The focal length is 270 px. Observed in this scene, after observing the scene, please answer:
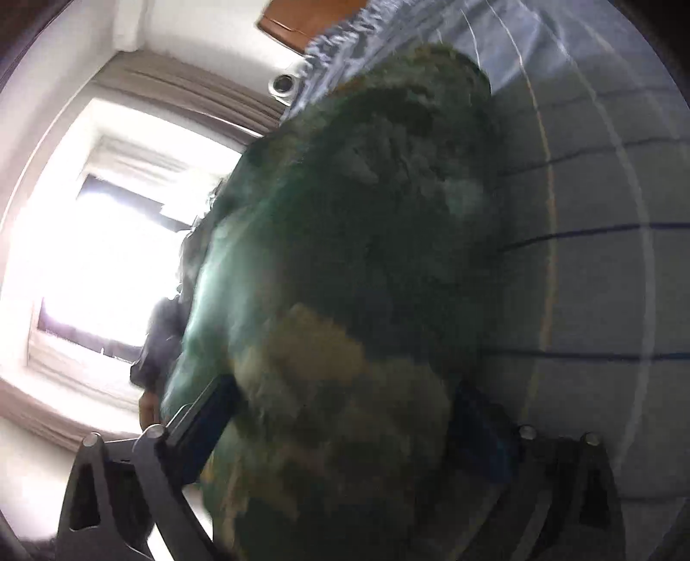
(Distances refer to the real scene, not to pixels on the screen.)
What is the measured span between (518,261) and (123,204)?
9.363 ft

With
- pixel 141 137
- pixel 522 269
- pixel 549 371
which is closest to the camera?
pixel 549 371

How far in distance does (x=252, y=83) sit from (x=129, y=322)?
2403mm

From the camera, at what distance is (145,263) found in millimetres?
1985

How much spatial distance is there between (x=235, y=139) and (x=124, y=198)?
1.254 metres

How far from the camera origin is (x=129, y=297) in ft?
6.251

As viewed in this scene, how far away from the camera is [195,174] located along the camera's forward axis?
203.4 cm

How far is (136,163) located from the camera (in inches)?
65.92

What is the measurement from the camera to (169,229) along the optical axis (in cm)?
210.3

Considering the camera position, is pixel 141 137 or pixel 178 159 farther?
pixel 178 159

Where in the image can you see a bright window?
(99, 267)

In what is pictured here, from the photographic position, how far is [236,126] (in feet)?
5.647

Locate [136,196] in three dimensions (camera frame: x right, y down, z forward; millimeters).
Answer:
(-1961, -976, 1875)

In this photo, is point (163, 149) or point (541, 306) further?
point (163, 149)

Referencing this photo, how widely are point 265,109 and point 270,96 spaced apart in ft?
0.547

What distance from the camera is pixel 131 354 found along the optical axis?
186.3cm

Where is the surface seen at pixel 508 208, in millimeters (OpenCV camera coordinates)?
(79, -42, 100)

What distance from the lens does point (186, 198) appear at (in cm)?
208.6
